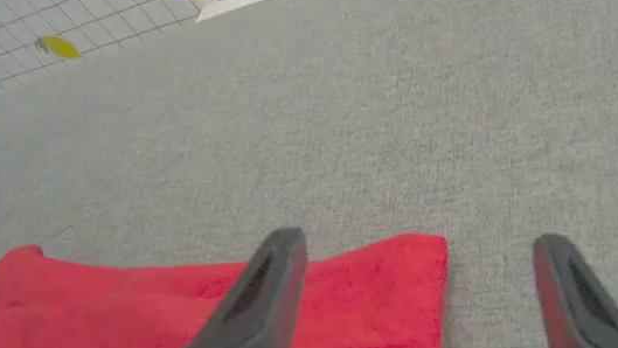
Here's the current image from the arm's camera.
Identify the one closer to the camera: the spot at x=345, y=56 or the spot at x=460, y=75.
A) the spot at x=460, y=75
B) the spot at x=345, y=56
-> A)
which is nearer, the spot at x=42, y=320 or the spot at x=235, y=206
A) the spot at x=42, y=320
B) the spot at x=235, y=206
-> A)
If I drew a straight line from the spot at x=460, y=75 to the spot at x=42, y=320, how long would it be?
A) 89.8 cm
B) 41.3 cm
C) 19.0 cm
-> C)
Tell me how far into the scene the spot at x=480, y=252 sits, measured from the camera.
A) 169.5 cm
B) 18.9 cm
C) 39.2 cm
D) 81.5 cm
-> B)
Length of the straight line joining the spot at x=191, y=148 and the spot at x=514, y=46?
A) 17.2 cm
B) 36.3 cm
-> A)
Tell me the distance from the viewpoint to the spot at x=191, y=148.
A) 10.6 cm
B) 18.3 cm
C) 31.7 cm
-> C)
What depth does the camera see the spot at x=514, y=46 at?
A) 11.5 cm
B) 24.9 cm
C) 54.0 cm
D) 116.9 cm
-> B)
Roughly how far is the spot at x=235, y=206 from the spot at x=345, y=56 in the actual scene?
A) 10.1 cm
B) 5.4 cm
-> A)
